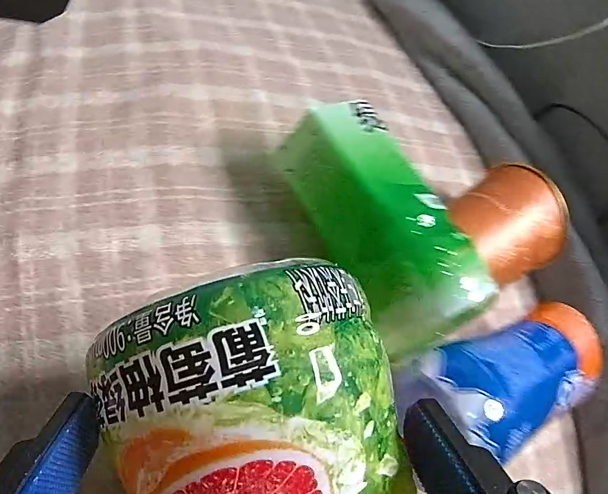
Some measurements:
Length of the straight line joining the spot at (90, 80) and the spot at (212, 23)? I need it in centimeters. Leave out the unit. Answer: 11.4
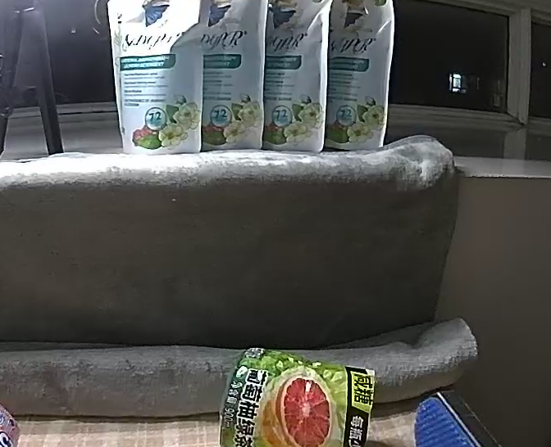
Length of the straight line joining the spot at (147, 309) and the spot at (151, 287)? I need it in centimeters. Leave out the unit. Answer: 2.0
